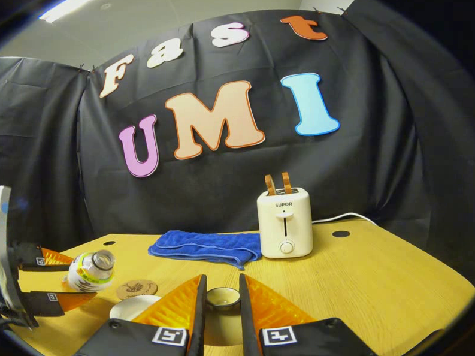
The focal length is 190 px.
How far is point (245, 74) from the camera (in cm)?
69.6
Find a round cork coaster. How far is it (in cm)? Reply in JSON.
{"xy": [136, 287], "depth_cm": 33.9}
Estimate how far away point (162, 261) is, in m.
0.49
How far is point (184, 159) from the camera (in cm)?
80.2
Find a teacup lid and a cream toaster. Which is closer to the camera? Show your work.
Teacup lid: pixel (223, 301), depth: about 11.5 cm
Cream toaster: pixel (284, 223), depth: about 40.6 cm
Compare the depths: 11.5 < 40.6
Answer: teacup lid
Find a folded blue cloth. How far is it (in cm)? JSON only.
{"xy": [205, 245], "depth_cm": 51.7}
